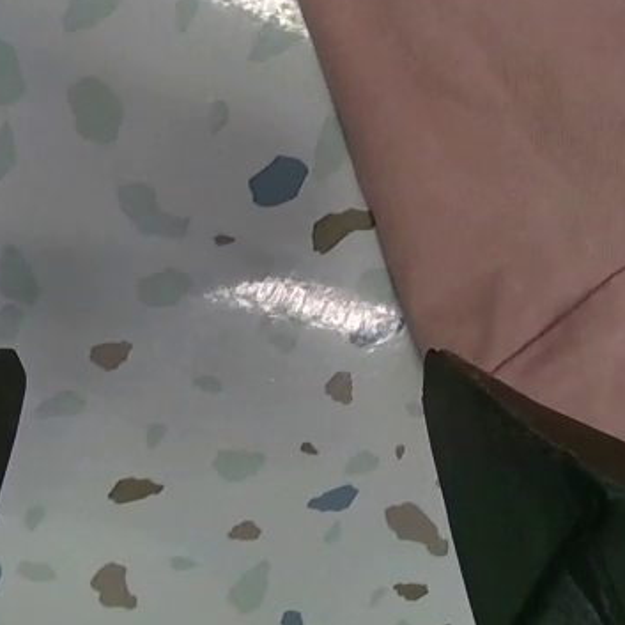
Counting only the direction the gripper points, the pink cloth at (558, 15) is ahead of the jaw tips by 8.1 cm.
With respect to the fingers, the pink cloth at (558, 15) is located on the right.
